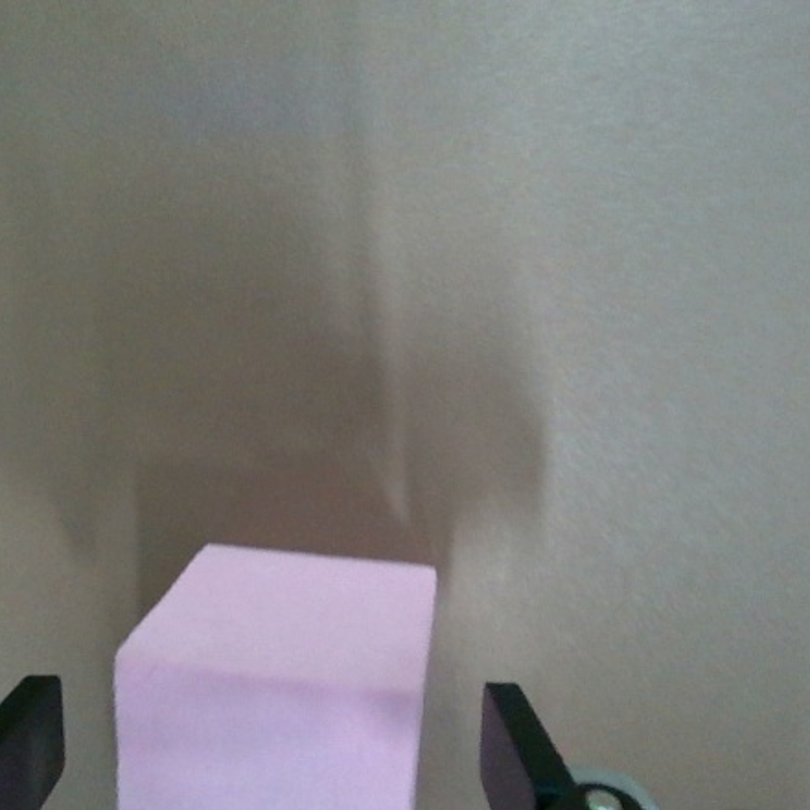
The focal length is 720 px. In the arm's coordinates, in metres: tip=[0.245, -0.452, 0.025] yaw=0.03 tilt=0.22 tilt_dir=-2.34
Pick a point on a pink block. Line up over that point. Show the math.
Pink block: pixel (269, 680)
Where the gripper would land: (273, 719)
Gap right in the image ≈ 0.007 m
Gap up in the image ≈ 0.028 m
Image right, in the arm's axes = (cos(yaw), sin(yaw)) = (cos(0.03), sin(0.03)) = (1.000, 0.030)
Image up, in the arm's axes = (-sin(yaw), cos(yaw)) = (-0.030, 1.000)
Move = gap right × image right + gap up × image up = 0.007 × (1.000, 0.030) + 0.028 × (-0.030, 1.000) = (0.006, 0.028) m
Target = tip + move = (0.245, -0.452) + (0.006, 0.028) = (0.251, -0.424) m
Length of the move = √(0.006² + 0.028²) = 0.029 m
Lined up already (within 0.02 m)? 0.029 ≥ 0.02, so no
